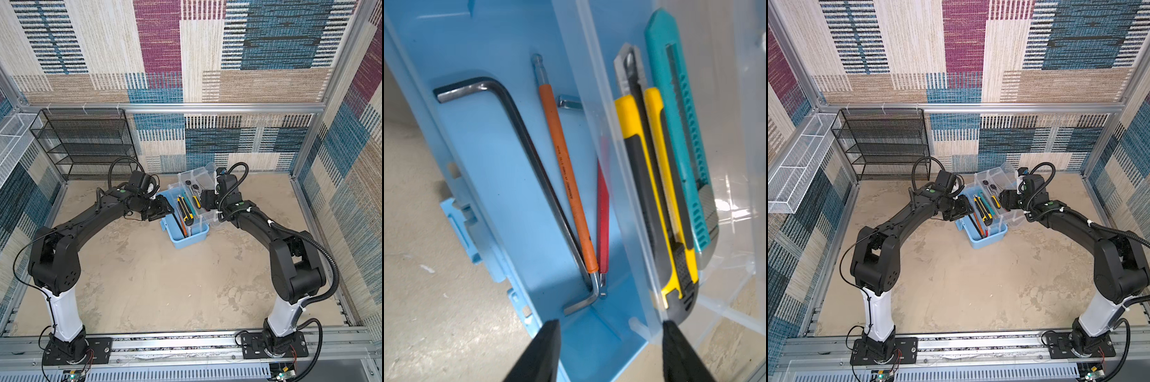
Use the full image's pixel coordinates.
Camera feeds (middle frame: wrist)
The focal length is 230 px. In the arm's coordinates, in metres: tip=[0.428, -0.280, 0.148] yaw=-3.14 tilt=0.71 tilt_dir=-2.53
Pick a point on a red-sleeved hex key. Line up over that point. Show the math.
Red-sleeved hex key: at (602, 209)
Spot straight below the gripper: (519, 255)
Error right in the image ≈ 0.079 m
Error up in the image ≈ 0.031 m
Image right, in the arm's axes = (cos(yaw), sin(yaw)) = (cos(-3.14), sin(-3.14)) = (-1.000, -0.002)
Image up, in the arm's axes = (-sin(yaw), cos(yaw)) = (0.002, -1.000)
Move = error right * image right + error up * image up = 0.079 * (-1.000, -0.002) + 0.031 * (0.002, -1.000) = (-0.079, -0.031) m
New position = tip + move = (0.428, -0.280) + (-0.079, -0.031) = (0.349, -0.311) m
Distance to move = sqrt((-0.079)^2 + (-0.031)^2) = 0.085 m
Lined up to begin with (within 0.02 m)? 0.085 >= 0.02, so no
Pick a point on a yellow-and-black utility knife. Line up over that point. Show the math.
Yellow-and-black utility knife: at (654, 202)
Spot straight below the gripper: (519, 255)
Error right in the image ≈ 0.047 m
Error up in the image ≈ 0.046 m
Image right, in the arm's axes = (cos(yaw), sin(yaw)) = (cos(-3.14), sin(-3.14)) = (-1.000, -0.002)
Image up, in the arm's axes = (-sin(yaw), cos(yaw)) = (0.002, -1.000)
Move = error right * image right + error up * image up = 0.047 * (-1.000, -0.002) + 0.046 * (0.002, -1.000) = (-0.047, -0.046) m
New position = tip + move = (0.428, -0.280) + (-0.047, -0.046) = (0.381, -0.326) m
Distance to move = sqrt((-0.047)^2 + (-0.046)^2) = 0.066 m
Lined up to begin with (within 0.02 m)? 0.066 >= 0.02, so no
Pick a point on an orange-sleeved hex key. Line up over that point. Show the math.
Orange-sleeved hex key: at (567, 173)
Spot straight below the gripper: (519, 255)
Error right in the image ≈ 0.038 m
Error up in the image ≈ 0.064 m
Image right, in the arm's axes = (cos(yaw), sin(yaw)) = (cos(-3.14), sin(-3.14)) = (-1.000, -0.002)
Image up, in the arm's axes = (-sin(yaw), cos(yaw)) = (0.002, -1.000)
Move = error right * image right + error up * image up = 0.038 * (-1.000, -0.002) + 0.064 * (0.002, -1.000) = (-0.038, -0.064) m
New position = tip + move = (0.428, -0.280) + (-0.038, -0.064) = (0.390, -0.344) m
Distance to move = sqrt((-0.038)^2 + (-0.064)^2) = 0.074 m
Lined up to begin with (within 0.02 m)? 0.074 >= 0.02, so no
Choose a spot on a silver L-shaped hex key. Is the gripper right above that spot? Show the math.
Silver L-shaped hex key: at (523, 136)
Spot straight below the gripper: (519, 255)
Error right in the image ≈ 0.003 m
Error up in the image ≈ 0.090 m
Image right, in the arm's axes = (cos(yaw), sin(yaw)) = (cos(-3.14), sin(-3.14)) = (-1.000, -0.002)
Image up, in the arm's axes = (-sin(yaw), cos(yaw)) = (0.002, -1.000)
Move = error right * image right + error up * image up = 0.003 * (-1.000, -0.002) + 0.090 * (0.002, -1.000) = (-0.003, -0.090) m
New position = tip + move = (0.428, -0.280) + (-0.003, -0.090) = (0.425, -0.370) m
Distance to move = sqrt((-0.003)^2 + (-0.090)^2) = 0.090 m
Lined up (within 0.02 m)? 0.090 >= 0.02, so no
